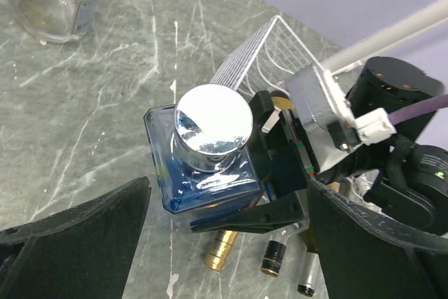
Operator: If the items were listed from top to bottom as they appear in the image, would the racked blue bottle seen at column 199, row 129 come after the gold cap seen at column 223, row 249?
a: no b: yes
Robot: a
Operator: Scanning the photo from top to bottom, which of the racked blue bottle seen at column 199, row 129 or the gold cap seen at column 223, row 249 would you reach first?
a: the racked blue bottle b: the gold cap
Robot: a
